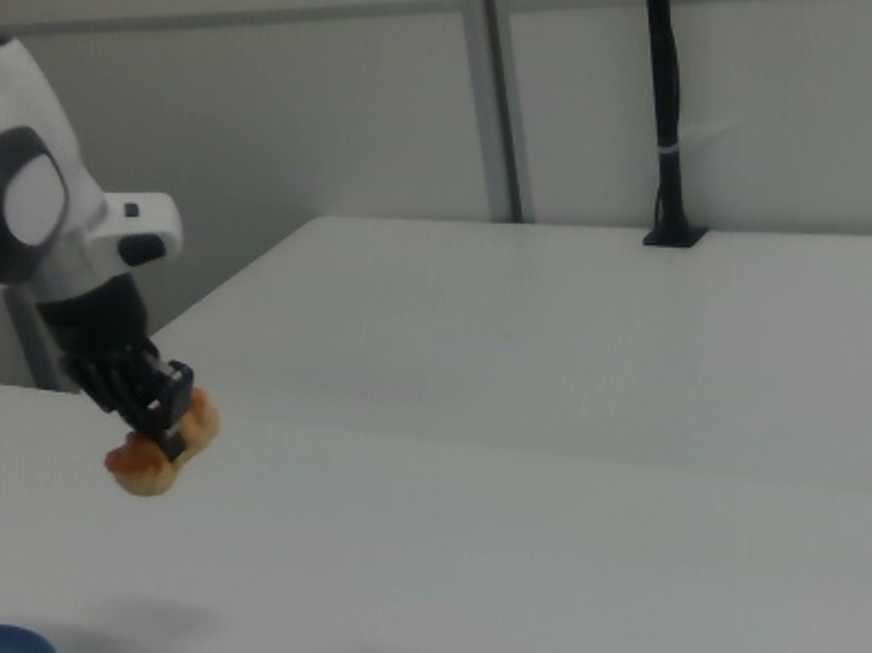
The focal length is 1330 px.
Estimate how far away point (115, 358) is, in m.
1.043
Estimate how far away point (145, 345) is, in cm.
103.3
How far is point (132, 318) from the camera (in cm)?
101.6
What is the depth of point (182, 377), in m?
1.038
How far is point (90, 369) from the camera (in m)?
1.057
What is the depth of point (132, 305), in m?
1.015
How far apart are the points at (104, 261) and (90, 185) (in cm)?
5.5
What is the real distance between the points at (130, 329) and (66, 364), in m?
0.103
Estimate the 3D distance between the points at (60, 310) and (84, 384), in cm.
11.6
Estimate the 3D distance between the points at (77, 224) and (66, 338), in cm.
9.8
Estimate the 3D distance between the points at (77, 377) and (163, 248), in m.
0.174
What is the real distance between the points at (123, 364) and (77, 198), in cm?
14.5
